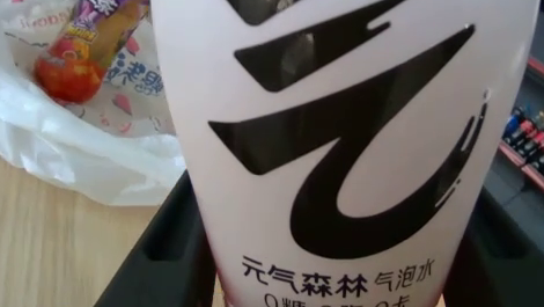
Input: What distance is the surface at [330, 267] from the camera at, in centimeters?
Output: 7.2 centimeters or so.
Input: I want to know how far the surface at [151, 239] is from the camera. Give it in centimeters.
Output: 8.6 centimeters from the camera.
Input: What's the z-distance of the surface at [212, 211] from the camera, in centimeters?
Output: About 7.7 centimeters.
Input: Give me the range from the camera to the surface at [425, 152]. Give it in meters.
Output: Estimated at 0.061 meters.
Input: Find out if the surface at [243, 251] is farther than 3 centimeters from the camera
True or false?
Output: True
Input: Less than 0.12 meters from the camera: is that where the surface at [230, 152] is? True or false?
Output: True
